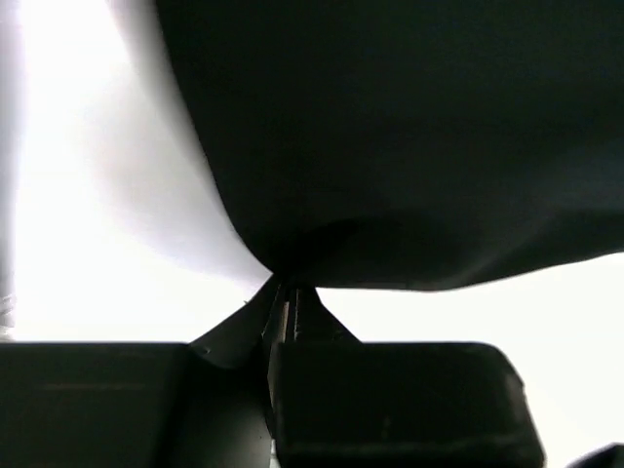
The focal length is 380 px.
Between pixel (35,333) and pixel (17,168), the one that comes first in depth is pixel (17,168).
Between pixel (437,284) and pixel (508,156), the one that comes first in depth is pixel (508,156).
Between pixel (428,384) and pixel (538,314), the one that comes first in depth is pixel (428,384).
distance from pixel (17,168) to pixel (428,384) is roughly 14 centimetres
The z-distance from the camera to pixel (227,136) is 11 centimetres.
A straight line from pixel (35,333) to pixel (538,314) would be 24 centimetres long.
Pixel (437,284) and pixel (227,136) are 10 centimetres apart.
